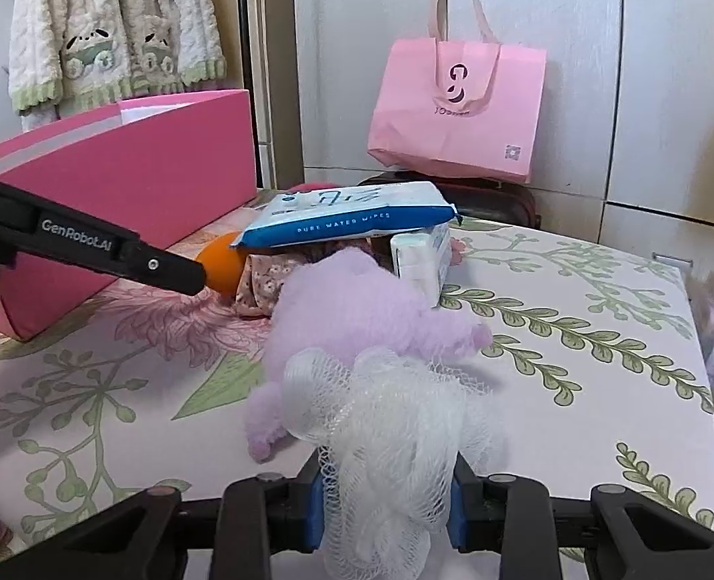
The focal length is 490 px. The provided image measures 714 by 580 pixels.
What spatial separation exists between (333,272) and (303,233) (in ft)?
0.228

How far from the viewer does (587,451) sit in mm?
184

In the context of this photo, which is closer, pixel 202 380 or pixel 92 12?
pixel 202 380

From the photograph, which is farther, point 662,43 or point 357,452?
point 662,43

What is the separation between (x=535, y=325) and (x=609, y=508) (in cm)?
20.5

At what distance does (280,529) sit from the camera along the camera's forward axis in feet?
0.285

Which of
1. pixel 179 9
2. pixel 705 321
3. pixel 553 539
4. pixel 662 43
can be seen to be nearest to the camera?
pixel 553 539

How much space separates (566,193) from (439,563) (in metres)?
0.974

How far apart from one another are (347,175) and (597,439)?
1031 mm

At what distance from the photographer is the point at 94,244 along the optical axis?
17.3 centimetres

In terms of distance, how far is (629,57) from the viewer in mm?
784

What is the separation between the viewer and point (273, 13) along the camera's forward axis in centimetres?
118.2

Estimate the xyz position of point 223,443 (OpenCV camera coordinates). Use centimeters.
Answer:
(-5.7, 6.4, 19.9)

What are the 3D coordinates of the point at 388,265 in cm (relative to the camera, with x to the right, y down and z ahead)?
(1.8, -1.4, 28.0)

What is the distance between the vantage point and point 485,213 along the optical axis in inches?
33.22

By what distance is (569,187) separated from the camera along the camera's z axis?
3.137 ft

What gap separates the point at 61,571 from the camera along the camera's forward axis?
0.054 meters

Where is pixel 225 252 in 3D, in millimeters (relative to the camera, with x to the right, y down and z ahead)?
(-77, -23, 285)

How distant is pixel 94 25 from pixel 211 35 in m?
0.313

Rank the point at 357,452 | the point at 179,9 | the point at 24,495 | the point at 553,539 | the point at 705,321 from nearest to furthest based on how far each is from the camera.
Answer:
the point at 553,539
the point at 357,452
the point at 24,495
the point at 705,321
the point at 179,9

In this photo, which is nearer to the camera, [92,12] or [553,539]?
[553,539]

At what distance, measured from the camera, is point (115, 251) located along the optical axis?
0.600 ft

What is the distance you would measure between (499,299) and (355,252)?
113 mm
